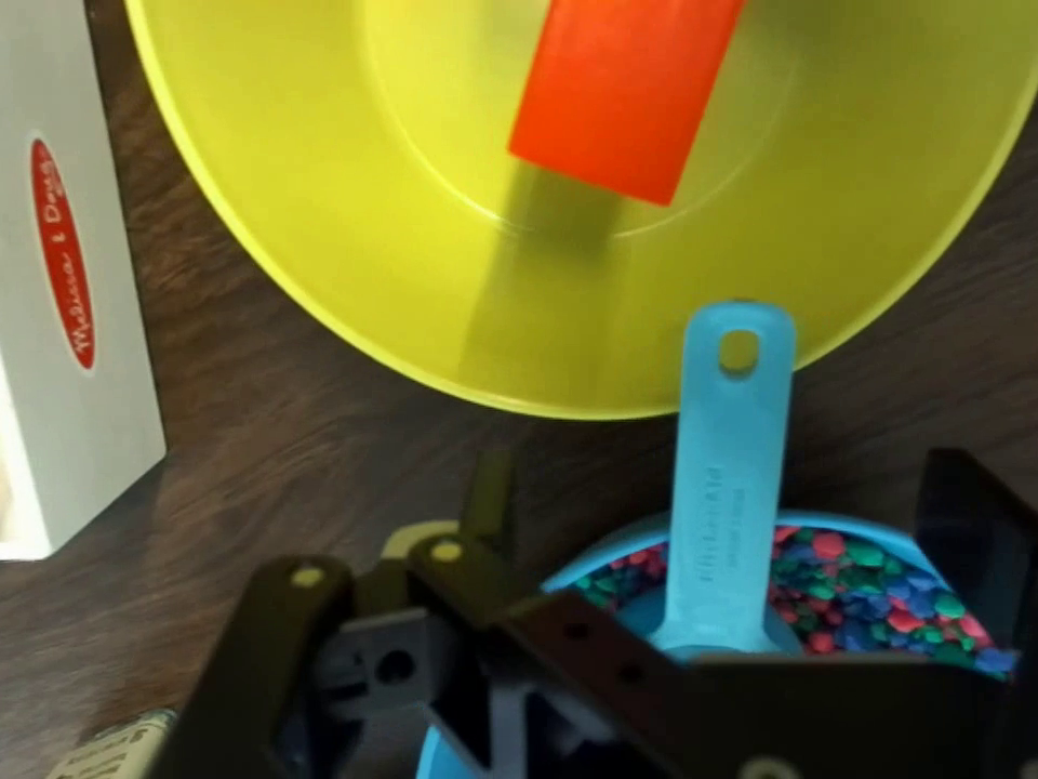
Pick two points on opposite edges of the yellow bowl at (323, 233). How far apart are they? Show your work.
Real span ≈ 15.3 cm
Opposite edges: (215, 210), (974, 210)
Apparent span = 974 - 215 = 759 px
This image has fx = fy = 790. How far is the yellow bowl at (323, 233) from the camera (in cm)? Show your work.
Depth = focal length × real span / apparent span = 790 × 15.3 / 759 = 15.9 cm
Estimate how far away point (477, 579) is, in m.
0.109
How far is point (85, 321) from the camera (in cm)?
20.1
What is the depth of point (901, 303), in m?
0.237
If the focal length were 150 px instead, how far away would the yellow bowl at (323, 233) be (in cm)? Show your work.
Depth = focal length × real span / apparent span = 150 × 15.3 / 759 = 3.0 cm
